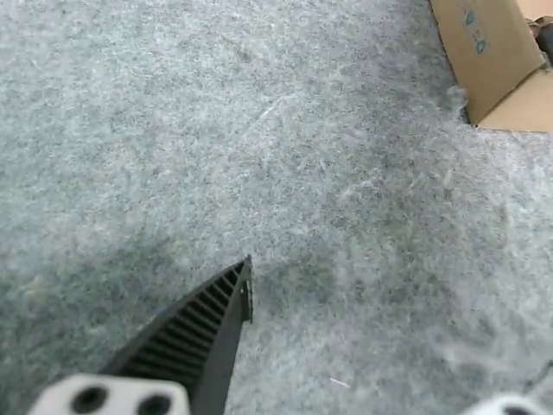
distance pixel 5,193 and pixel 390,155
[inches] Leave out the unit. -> 7.2
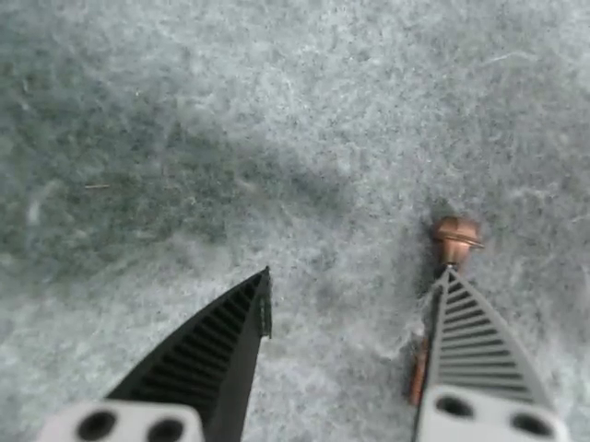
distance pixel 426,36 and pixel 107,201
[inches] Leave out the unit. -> 5.6
